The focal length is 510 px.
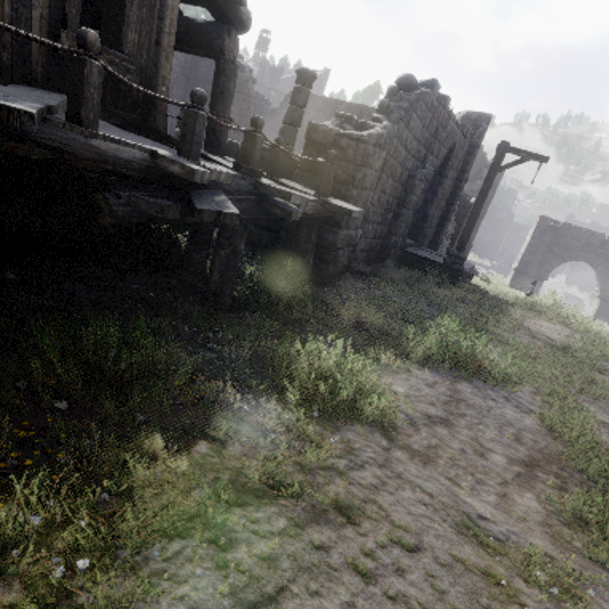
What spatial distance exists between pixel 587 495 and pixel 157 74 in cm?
783

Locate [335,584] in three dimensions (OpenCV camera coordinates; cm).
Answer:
(18, 166, 293)

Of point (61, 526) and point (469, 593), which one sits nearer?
point (61, 526)

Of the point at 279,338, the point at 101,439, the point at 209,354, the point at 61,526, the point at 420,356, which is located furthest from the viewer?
the point at 420,356

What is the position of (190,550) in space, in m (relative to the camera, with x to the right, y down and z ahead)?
(-0.66, 1.43, 2.82)

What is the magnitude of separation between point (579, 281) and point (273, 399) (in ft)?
274

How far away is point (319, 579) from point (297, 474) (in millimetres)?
1006

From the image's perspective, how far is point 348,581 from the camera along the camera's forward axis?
2994 millimetres

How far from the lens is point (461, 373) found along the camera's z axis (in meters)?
7.63

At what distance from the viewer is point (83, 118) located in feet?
14.7

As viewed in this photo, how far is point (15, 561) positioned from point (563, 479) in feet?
16.8

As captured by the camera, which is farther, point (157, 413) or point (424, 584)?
point (157, 413)

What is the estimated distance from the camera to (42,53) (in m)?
6.26

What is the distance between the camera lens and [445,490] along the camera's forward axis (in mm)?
4379

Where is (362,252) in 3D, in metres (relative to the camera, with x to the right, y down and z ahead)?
(1.57, -1.39, 14.42)

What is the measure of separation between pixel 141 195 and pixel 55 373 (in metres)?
2.04

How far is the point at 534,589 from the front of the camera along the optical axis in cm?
352

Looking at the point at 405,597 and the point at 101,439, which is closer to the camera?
the point at 405,597

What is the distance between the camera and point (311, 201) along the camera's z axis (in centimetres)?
868

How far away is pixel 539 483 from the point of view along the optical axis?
5106 mm

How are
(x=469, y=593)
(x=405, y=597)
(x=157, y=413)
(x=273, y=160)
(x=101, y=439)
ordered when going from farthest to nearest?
(x=273, y=160), (x=157, y=413), (x=101, y=439), (x=469, y=593), (x=405, y=597)

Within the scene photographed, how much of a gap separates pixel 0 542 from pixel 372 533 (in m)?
2.32

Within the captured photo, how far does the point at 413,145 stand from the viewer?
14874 mm
